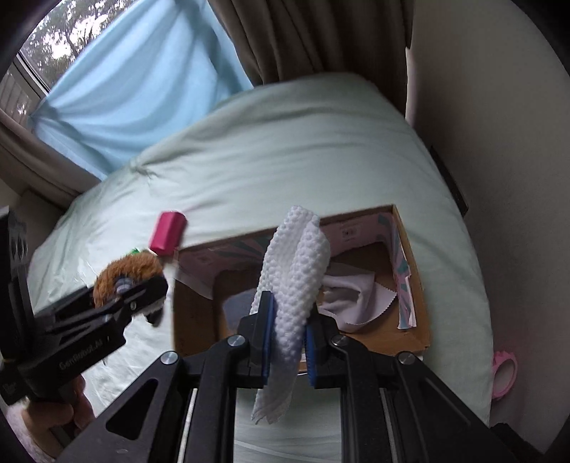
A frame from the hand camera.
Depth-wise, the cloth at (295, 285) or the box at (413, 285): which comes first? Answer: the cloth
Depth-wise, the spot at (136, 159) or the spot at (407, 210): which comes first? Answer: the spot at (407, 210)
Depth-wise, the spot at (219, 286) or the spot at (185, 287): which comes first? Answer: the spot at (185, 287)
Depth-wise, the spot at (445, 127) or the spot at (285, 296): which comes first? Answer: the spot at (285, 296)
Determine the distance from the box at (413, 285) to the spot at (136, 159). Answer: about 92.2 cm
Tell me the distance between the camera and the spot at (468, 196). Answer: about 42.3 cm
